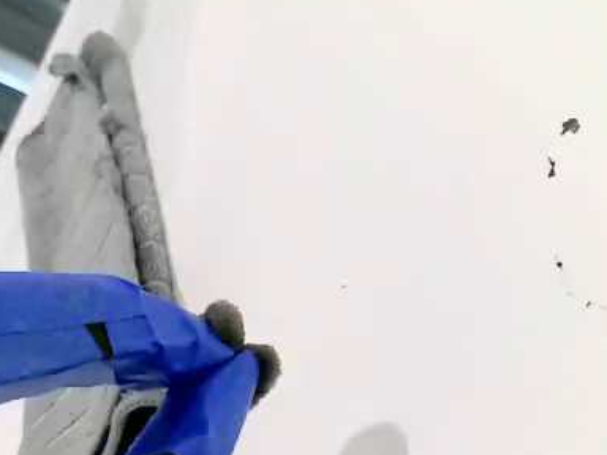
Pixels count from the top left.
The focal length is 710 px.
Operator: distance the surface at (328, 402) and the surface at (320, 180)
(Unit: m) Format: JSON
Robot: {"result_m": 0.066}
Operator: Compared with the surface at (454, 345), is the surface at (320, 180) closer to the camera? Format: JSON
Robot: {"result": false}
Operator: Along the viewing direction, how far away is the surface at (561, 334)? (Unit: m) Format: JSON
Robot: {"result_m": 0.126}
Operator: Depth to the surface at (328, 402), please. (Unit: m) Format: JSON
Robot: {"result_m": 0.169}
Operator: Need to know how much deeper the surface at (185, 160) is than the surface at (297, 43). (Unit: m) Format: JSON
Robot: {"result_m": 0.043}
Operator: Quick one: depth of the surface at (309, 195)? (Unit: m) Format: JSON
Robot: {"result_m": 0.207}
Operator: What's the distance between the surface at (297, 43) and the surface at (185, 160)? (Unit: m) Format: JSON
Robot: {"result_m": 0.072}
